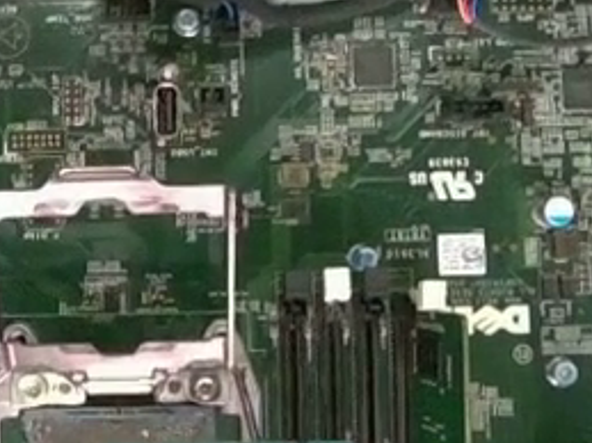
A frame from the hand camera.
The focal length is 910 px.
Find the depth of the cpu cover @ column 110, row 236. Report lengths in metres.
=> Roughly 0.246 metres from the viewpoint.
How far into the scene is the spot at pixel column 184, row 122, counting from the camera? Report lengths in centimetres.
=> Approximately 25.0 centimetres.
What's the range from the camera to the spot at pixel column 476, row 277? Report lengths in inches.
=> About 10.2 inches from the camera.
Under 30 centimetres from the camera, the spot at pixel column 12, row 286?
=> Yes.
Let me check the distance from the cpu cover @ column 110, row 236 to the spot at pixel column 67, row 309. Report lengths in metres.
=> Just about 0.023 metres.
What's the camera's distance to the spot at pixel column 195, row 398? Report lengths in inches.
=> Roughly 9.5 inches.
